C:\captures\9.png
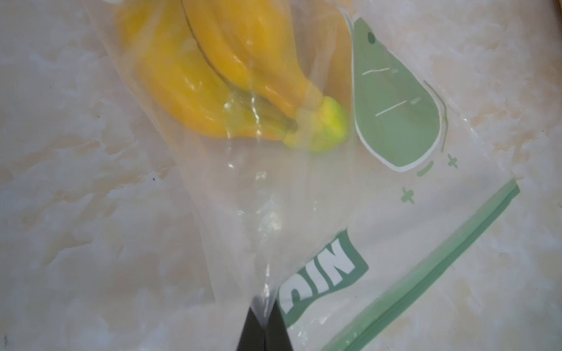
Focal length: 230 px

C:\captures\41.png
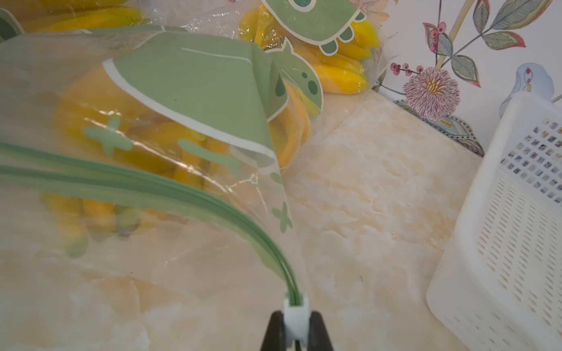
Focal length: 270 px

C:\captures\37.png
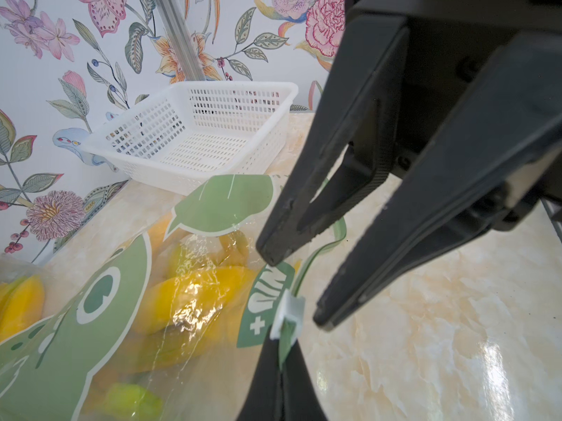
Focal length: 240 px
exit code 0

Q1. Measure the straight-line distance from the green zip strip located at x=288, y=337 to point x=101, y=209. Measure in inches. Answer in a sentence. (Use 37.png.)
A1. The actual distance between the green zip strip located at x=288, y=337 and point x=101, y=209 is close to 20.5 inches.

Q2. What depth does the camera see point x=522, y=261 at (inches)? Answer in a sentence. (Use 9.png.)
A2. The camera's distance to point x=522, y=261 comes out to 7.9 inches.

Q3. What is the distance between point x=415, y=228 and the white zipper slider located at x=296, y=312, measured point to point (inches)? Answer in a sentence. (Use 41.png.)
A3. The straight-line distance between point x=415, y=228 and the white zipper slider located at x=296, y=312 is 10.2 inches.

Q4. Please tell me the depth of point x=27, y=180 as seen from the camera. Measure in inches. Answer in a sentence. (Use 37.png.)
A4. Judging by eye, point x=27, y=180 is 15.3 inches from the camera.

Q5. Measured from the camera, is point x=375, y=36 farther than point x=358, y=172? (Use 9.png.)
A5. yes

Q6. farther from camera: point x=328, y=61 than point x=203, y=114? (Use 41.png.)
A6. yes

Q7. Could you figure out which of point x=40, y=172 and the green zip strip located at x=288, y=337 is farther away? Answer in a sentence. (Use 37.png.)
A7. Looking at point x=40, y=172 and the green zip strip located at x=288, y=337, the one further back is point x=40, y=172.

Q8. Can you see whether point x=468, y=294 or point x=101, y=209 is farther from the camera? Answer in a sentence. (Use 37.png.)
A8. In terms of distance to the camera, between point x=468, y=294 and point x=101, y=209 the larger belongs to point x=101, y=209.

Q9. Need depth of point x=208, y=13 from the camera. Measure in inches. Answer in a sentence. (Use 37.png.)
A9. Judging by eye, point x=208, y=13 is 22.2 inches from the camera.

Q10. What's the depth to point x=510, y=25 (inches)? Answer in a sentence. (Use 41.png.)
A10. The camera's distance to point x=510, y=25 comes out to 13.4 inches.

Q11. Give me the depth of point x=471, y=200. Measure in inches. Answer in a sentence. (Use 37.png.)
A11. The z-distance from the camera to point x=471, y=200 is 2.2 inches.

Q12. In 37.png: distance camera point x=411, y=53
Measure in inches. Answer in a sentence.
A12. The camera's distance to point x=411, y=53 comes out to 2.9 inches.

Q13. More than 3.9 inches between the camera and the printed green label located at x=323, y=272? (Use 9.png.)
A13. yes

